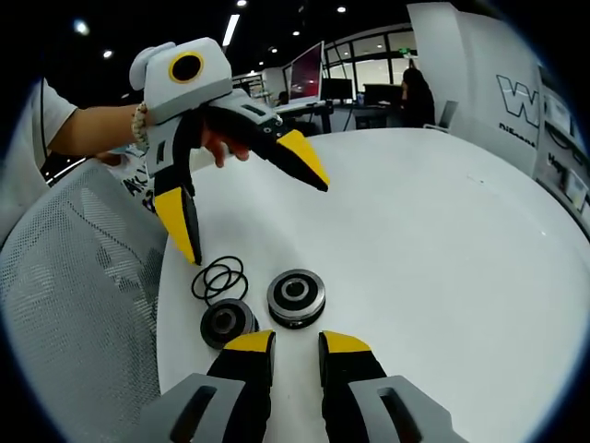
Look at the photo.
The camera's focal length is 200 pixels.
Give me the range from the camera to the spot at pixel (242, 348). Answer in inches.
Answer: 3.3 in.
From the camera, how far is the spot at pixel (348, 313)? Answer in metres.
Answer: 0.133 m.
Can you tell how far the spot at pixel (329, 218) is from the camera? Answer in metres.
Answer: 0.225 m.
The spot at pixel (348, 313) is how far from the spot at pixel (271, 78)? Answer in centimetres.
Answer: 510.5 cm.
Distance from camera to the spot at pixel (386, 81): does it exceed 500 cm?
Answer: Nope.
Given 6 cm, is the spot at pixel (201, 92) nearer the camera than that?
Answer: Nope.
